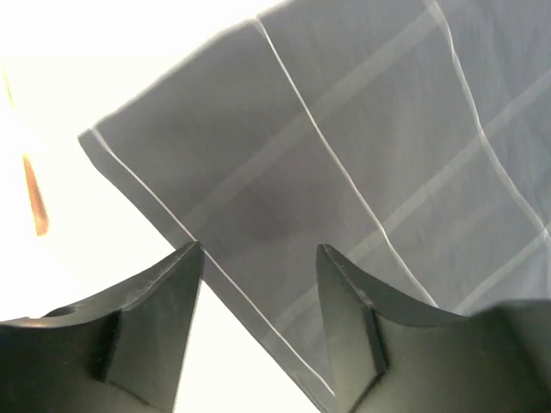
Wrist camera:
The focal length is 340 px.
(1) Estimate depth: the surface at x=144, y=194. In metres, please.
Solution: 0.181 metres
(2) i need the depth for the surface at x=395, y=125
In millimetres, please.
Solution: 208 millimetres
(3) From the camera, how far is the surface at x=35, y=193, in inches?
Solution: 6.7 inches
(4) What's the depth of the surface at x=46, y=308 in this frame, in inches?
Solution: 7.2 inches
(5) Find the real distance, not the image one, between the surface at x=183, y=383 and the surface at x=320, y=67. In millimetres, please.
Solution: 207 millimetres
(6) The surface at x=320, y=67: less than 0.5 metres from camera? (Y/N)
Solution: Y
